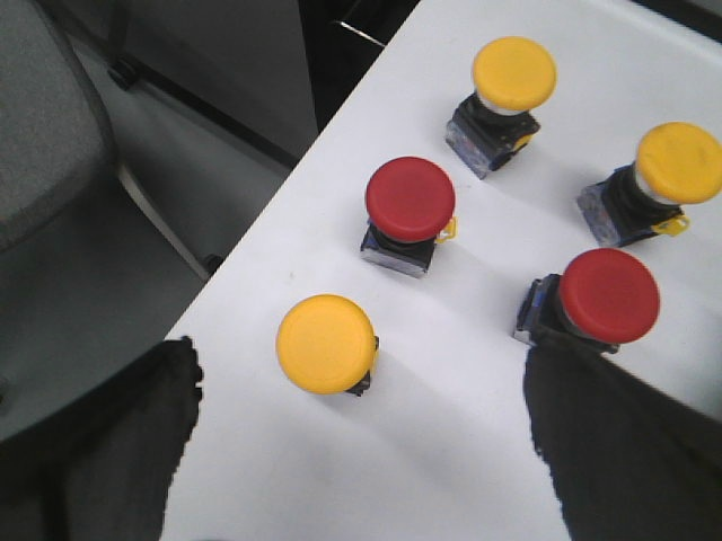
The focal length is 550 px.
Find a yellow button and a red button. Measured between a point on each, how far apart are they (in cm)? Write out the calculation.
Yellow button: at (324, 340), depth ≈ 21.1 cm
Red button: at (410, 192), depth ≈ 23.1 cm
Difference across the image ≈ 6.8 cm
Depth difference = 23.1 − 21.1 = 2.0 cm
Total distance = √(difference across the image² + depth difference²) = √(6.8² + 2.0²) = 7.1 cm
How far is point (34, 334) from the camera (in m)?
1.01
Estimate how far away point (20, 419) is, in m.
0.96
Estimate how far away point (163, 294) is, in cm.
103.7
